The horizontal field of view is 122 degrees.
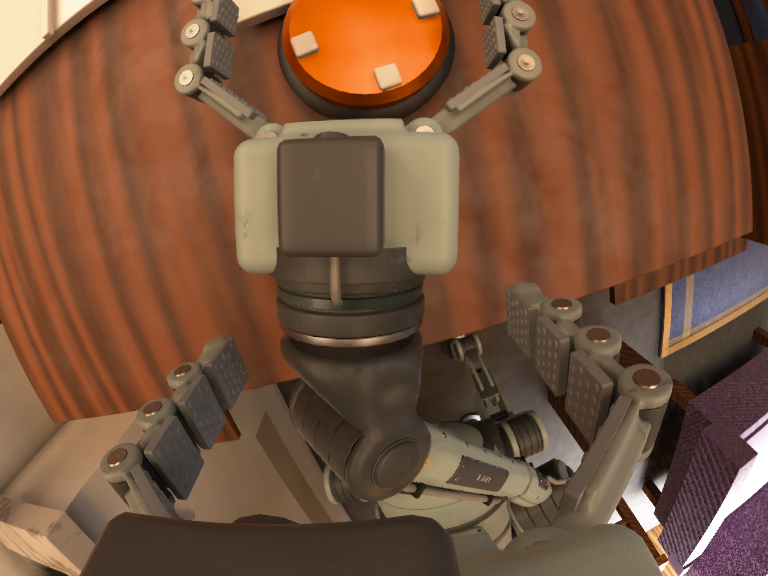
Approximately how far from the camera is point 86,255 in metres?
0.248

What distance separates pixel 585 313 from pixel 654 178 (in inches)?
40.09

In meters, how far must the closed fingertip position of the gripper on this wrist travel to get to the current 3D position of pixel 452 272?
0.134

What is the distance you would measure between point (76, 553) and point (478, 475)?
47.9cm

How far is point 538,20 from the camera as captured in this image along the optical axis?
206 millimetres

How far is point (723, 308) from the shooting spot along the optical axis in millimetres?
1138

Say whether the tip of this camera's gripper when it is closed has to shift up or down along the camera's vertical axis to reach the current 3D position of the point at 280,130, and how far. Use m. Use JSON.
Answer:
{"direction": "up", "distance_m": 0.082}

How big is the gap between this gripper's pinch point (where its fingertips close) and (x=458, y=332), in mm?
148

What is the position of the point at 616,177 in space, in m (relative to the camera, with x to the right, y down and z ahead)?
(0.191, -0.091, 0.245)

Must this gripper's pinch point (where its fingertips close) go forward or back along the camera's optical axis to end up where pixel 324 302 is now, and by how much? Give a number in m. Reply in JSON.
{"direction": "back", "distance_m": 0.024}

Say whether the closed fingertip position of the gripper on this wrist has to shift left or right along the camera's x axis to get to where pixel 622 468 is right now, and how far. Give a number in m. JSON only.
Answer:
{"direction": "right", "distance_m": 0.056}

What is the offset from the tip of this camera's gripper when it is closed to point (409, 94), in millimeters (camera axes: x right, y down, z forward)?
(21, -136, 47)

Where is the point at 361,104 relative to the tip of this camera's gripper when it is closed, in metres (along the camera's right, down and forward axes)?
(-0.007, -0.129, 0.047)

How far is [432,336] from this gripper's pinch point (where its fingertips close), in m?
0.141

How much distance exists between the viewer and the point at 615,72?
218 mm

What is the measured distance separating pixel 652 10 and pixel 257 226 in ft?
1.250

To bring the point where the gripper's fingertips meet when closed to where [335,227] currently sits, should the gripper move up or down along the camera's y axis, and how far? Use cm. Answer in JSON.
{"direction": "up", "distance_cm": 3.7}

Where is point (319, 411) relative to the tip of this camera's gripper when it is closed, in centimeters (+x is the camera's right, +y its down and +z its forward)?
(-2.4, 3.8, 1.3)

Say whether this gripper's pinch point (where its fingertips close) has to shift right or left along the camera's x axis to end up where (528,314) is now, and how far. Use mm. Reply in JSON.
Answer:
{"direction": "right", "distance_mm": 57}

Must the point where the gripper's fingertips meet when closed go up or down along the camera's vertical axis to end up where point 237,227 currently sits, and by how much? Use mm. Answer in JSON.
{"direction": "up", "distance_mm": 42}
